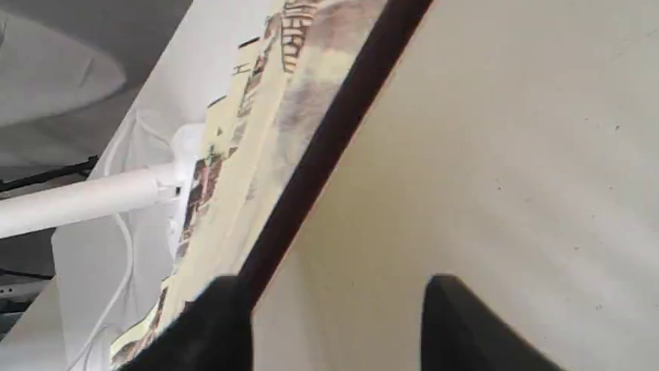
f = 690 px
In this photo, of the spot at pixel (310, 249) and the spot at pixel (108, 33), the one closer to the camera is the spot at pixel (310, 249).
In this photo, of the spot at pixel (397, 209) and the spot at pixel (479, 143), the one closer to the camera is the spot at pixel (479, 143).
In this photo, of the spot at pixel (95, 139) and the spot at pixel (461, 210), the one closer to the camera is the spot at pixel (461, 210).
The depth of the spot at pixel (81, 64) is 202.1 cm.
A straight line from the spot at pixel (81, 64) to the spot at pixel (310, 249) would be 174.1 cm long.
